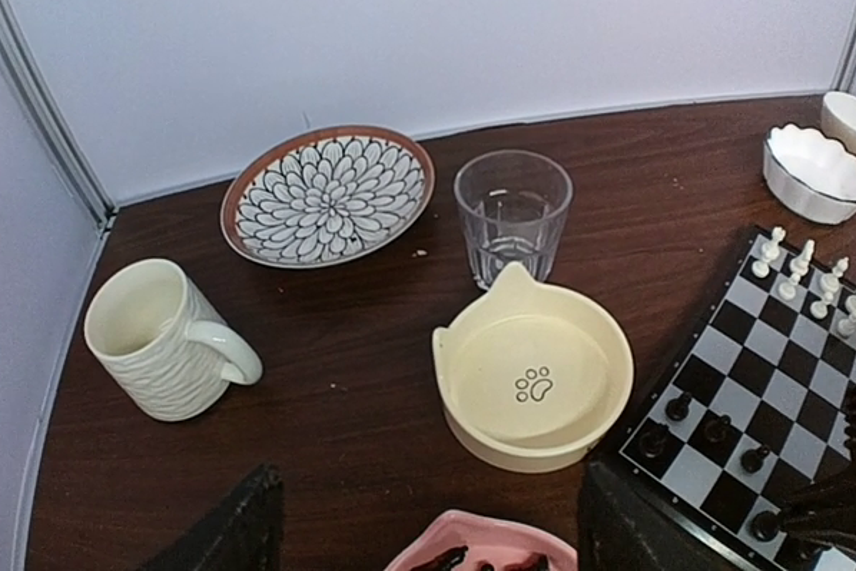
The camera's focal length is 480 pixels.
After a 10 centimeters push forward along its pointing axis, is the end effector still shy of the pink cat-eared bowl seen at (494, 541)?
no
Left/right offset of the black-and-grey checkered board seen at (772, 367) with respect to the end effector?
right: 25.0 centimeters
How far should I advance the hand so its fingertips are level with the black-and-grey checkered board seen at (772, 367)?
15.9 centimeters
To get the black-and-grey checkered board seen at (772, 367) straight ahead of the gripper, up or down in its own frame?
down
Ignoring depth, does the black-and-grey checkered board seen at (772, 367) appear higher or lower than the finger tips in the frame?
higher
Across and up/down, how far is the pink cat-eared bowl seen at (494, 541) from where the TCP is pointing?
right: 3.6 centimeters and down: 16.3 centimeters
